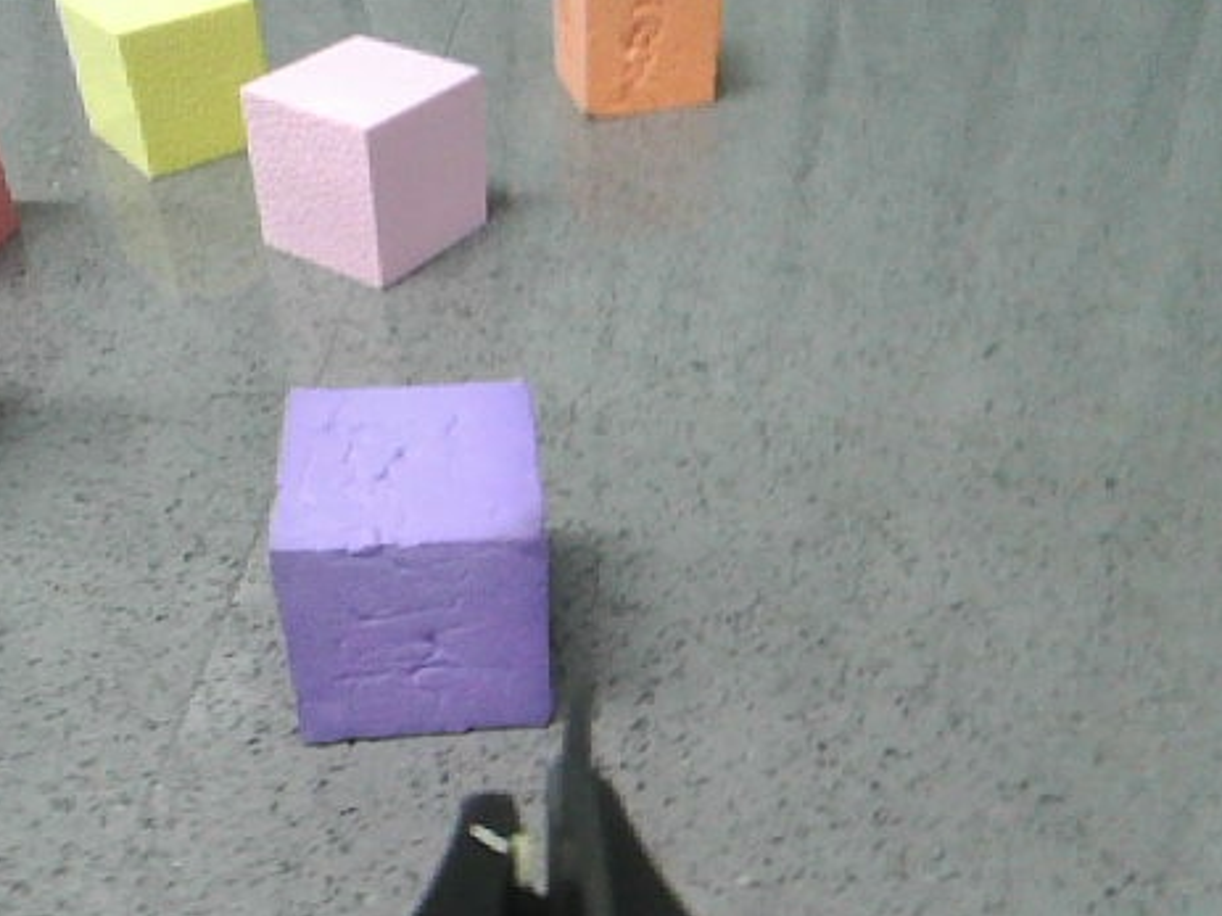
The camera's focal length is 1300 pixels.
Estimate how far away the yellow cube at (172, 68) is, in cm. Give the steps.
Real size: about 8.3 cm
Edges: (81, 91), (265, 45)
Apparent size = sqrt((265 - 81)^2 + (91 - 45)^2) = 190 px
Distance from the camera = focal length * real size / apparent size = 1300 * 8.3 / 190 = 56.8 cm
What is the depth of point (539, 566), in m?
0.274
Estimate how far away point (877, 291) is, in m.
0.453
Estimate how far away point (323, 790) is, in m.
0.293
